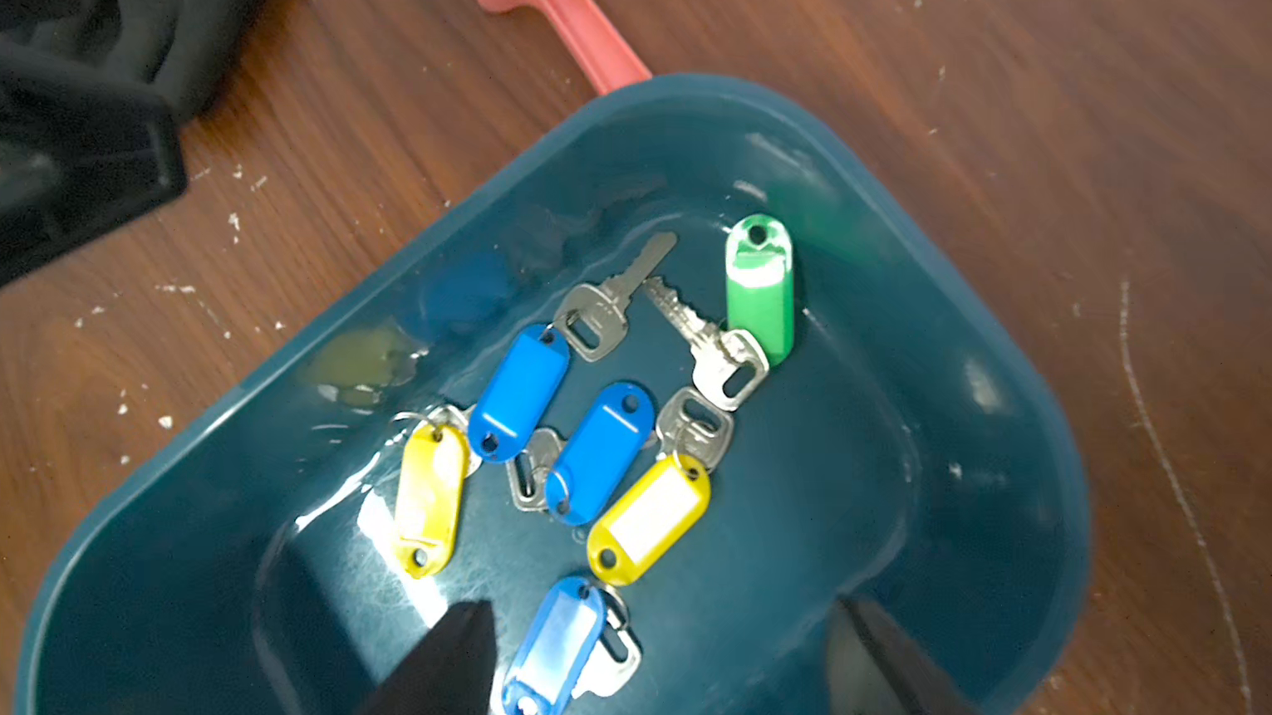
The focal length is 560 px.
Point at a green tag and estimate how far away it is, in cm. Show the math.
Position in the image: (758, 253)
Endpoints: (727, 291), (793, 289)
Apparent size = sqrt((793 - 727)^2 + (291 - 289)^2) = 66 px
Actual size ≈ 2.2 cm
Depth = focal length * actual size / apparent size = 560 * 2.2 / 66 = 18.7 cm
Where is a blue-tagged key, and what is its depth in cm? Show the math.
Position in the image: (604, 447)
Endpoints: (572, 436), (627, 470)
Apparent size = sqrt((627 - 572)^2 + (470 - 436)^2) = 65 px
Actual size ≈ 2.3 cm
Depth = focal length * actual size / apparent size = 560 * 2.3 / 65 = 19.8 cm
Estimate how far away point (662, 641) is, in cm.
18.9
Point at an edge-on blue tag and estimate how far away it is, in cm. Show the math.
Position in the image: (571, 619)
Endpoints: (524, 639), (582, 668)
Apparent size = sqrt((582 - 524)^2 + (668 - 639)^2) = 65 px
Actual size ≈ 2.1 cm
Depth = focal length * actual size / apparent size = 560 * 2.1 / 65 = 18.1 cm
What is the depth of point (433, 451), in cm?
20.1
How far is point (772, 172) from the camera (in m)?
0.166
